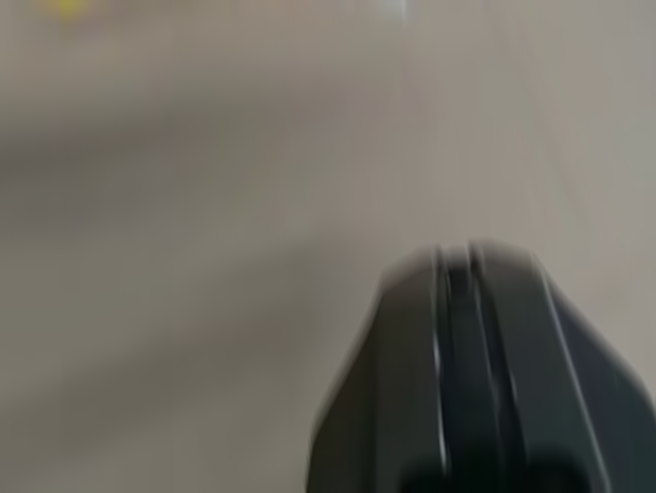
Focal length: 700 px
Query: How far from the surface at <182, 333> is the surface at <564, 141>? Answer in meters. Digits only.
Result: 0.163
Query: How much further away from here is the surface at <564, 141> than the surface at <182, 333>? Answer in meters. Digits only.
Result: 0.110
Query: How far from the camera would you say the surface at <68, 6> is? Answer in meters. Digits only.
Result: 0.136
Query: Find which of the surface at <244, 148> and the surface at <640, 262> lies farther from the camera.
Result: surface at <640, 262>
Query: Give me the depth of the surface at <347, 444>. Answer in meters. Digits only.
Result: 0.066
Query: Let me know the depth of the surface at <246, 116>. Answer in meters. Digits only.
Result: 0.155
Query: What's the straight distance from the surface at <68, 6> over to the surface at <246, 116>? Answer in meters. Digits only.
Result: 0.041
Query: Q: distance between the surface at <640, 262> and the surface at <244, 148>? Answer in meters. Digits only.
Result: 0.169
